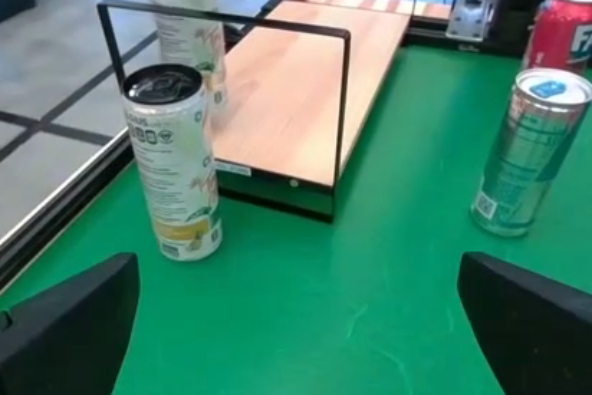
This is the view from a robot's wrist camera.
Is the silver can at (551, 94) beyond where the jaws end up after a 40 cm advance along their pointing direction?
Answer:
No.
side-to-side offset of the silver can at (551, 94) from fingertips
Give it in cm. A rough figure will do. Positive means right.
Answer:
20
